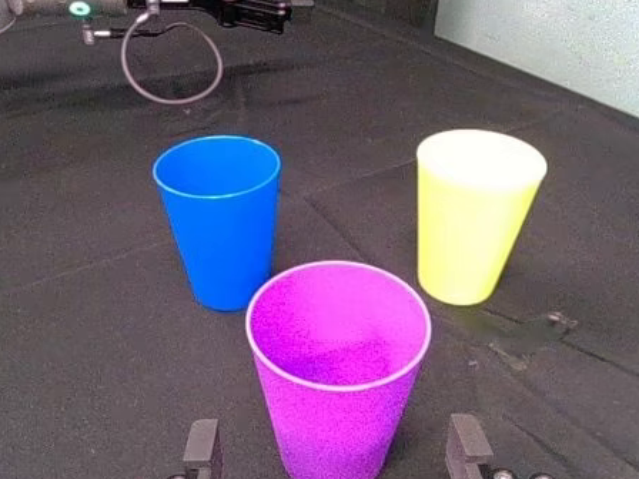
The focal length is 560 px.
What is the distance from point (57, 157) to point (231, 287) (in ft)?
0.815

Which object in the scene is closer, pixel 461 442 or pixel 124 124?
pixel 461 442

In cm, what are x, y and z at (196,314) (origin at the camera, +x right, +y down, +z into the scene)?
(-6.9, 4.2, 30.9)

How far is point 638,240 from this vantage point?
1.221 feet

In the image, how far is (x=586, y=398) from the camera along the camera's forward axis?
0.268 meters

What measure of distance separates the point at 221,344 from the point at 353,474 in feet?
0.355

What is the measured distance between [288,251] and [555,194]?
8.05 inches

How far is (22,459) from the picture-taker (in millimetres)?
234

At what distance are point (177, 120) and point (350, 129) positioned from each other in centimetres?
15.8

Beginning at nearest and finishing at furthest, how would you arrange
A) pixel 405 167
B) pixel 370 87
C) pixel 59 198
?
pixel 59 198 < pixel 405 167 < pixel 370 87

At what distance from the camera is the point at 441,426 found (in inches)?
9.97

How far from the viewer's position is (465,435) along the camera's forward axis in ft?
0.539

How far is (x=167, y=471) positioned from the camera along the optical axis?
23.2 centimetres

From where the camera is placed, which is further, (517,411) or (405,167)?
(405,167)

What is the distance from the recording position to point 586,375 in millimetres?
279

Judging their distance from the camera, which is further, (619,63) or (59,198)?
(619,63)

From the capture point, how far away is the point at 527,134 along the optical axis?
49.7cm

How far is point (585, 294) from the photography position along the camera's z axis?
0.328 meters

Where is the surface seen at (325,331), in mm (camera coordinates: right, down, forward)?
(3, 39, 234)

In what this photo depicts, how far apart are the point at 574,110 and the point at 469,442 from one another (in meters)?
0.459

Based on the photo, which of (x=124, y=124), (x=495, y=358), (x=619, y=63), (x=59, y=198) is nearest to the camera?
(x=495, y=358)

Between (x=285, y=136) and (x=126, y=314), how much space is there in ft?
0.775

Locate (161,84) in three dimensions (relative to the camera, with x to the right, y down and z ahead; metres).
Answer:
(-0.164, -0.161, 0.582)
